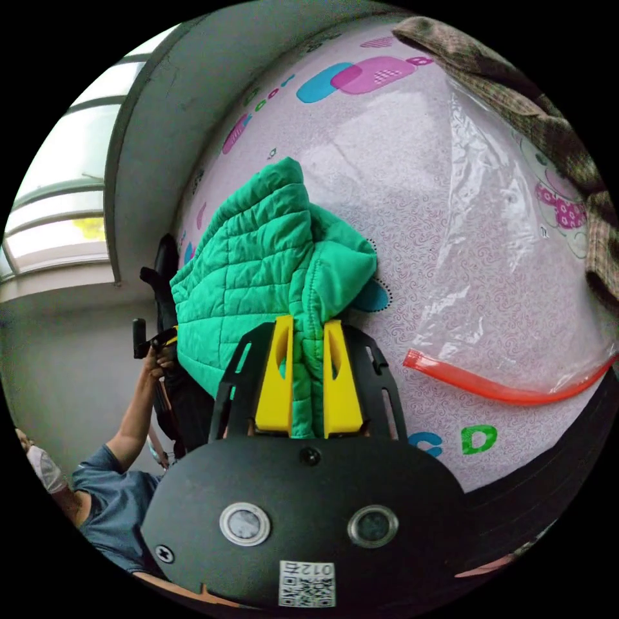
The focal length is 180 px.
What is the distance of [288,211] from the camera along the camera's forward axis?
0.389 ft

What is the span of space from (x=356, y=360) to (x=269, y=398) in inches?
1.76

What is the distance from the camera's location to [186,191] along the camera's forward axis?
0.541 metres

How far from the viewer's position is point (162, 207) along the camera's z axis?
1.930 feet

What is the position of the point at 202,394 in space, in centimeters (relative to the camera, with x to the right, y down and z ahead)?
(-28.5, 21.4, 41.5)

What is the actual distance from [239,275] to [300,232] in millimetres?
68

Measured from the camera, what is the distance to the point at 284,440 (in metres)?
0.048

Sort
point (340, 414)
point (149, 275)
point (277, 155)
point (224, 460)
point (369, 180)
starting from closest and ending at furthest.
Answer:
point (224, 460)
point (340, 414)
point (369, 180)
point (277, 155)
point (149, 275)

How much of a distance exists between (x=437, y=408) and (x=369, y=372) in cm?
9.5

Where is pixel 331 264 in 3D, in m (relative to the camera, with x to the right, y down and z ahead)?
(0.016, -0.033, 0.113)

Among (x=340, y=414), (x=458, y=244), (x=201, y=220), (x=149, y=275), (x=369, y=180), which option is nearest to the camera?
(x=340, y=414)

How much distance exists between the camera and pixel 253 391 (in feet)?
0.229

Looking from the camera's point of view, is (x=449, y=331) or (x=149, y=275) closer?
(x=449, y=331)

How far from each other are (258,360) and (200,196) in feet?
1.873

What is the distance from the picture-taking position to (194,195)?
17.94 inches

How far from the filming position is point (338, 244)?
12.2 centimetres

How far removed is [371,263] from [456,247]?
6.2cm

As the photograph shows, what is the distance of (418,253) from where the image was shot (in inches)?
4.32

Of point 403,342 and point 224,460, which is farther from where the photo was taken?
point 403,342

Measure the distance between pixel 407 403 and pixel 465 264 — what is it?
0.378 feet

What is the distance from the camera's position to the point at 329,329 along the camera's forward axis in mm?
107

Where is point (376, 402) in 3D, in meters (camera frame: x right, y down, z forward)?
(0.028, 0.036, 0.066)

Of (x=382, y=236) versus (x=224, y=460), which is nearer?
(x=224, y=460)
